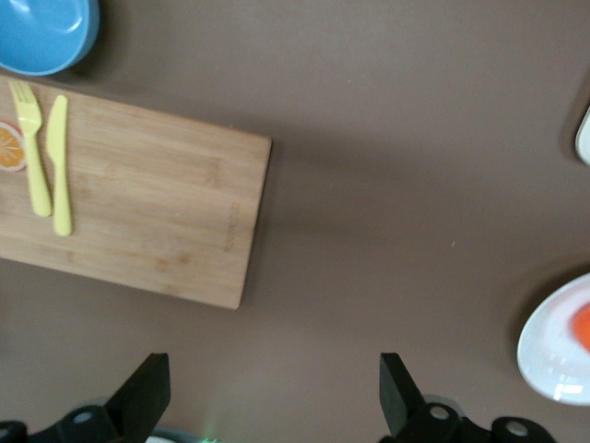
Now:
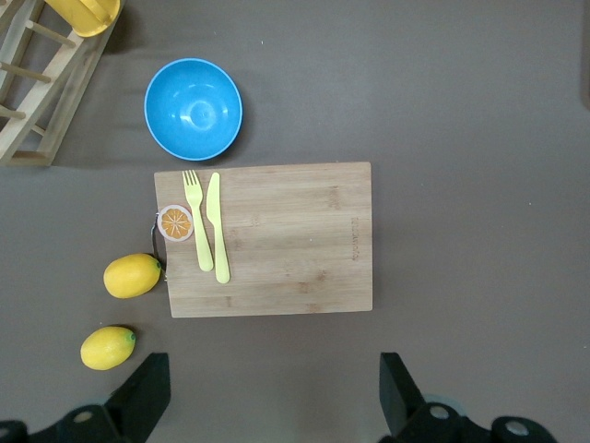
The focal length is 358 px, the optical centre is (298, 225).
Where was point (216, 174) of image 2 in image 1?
[62, 98]
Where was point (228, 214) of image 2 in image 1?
[75, 154]
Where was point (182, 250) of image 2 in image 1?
[13, 183]
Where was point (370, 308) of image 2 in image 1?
[235, 306]
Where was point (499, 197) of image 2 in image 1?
[419, 226]
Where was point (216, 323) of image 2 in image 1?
[55, 274]
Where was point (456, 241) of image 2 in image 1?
[354, 261]
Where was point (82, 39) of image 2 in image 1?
out of view
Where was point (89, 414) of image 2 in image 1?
on the gripper
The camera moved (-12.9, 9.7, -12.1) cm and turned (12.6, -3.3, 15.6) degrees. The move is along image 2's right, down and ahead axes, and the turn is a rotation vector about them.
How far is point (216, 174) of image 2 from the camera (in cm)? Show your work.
Match in image 1: (62, 98)
Lens distortion: small
With the camera's turn undone = (62, 98) rotated by (-12.6, 3.3, -15.6) degrees = (84, 243)
Parallax in x = 84 - 216 = -132 px
Pixels from centre = 84 - 298 = -214 px
Depth = (focal length * move right - pixels from centre * move ahead) / parallax = (358 * (-12.9) - (-214) * (-12.1)) / (-132) = (-4618.2 - 2589.4) / (-132) = -7207.6 / (-132) = 54.6 cm
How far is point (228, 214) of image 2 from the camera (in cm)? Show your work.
Match in image 1: (75, 154)
Lens distortion: small
With the camera's turn undone = (75, 154) rotated by (-12.6, 3.3, -15.6) degrees = (103, 291)
Parallax in x = 103 - 228 = -125 px
Pixels from centre = 103 - 298 = -195 px
Depth = (focal length * move right - pixels from centre * move ahead) / parallax = (358 * (-12.9) - (-195) * (-12.1)) / (-125) = (-4618.2 - 2359.5) / (-125) = -6977.7 / (-125) = 55.8 cm
